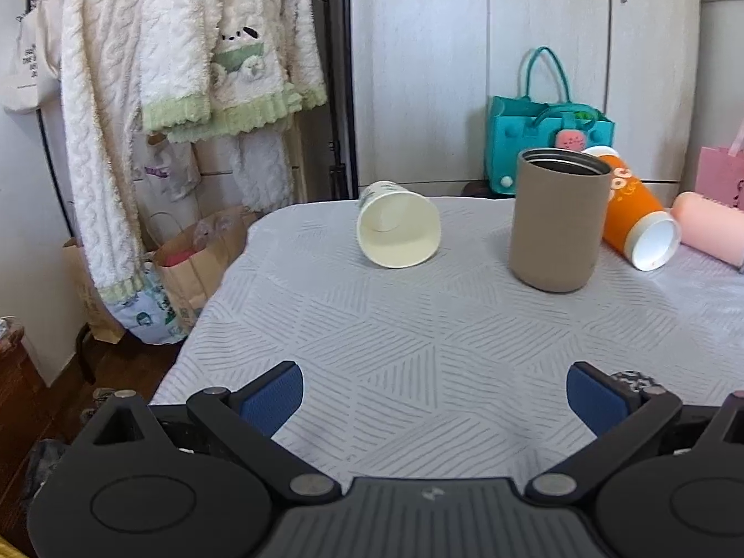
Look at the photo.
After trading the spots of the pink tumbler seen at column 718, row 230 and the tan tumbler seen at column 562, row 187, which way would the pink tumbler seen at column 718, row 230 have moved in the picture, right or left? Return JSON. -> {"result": "left"}
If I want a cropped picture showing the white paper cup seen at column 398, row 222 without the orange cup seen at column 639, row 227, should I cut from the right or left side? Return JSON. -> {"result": "right"}
